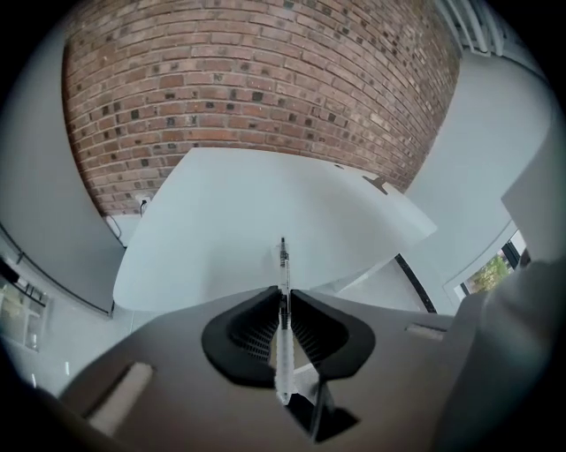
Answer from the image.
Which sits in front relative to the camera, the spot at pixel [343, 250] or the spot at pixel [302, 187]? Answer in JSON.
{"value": "spot at pixel [343, 250]"}

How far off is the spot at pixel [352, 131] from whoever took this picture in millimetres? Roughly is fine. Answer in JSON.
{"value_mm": 636}

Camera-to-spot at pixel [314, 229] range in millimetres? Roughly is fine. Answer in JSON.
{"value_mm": 263}

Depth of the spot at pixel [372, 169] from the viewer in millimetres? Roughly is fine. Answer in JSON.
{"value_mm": 882}

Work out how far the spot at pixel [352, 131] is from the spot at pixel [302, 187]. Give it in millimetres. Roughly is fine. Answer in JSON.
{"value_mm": 606}

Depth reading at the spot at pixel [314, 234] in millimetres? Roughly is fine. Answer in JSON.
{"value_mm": 253}

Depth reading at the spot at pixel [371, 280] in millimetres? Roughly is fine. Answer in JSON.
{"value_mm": 1088}

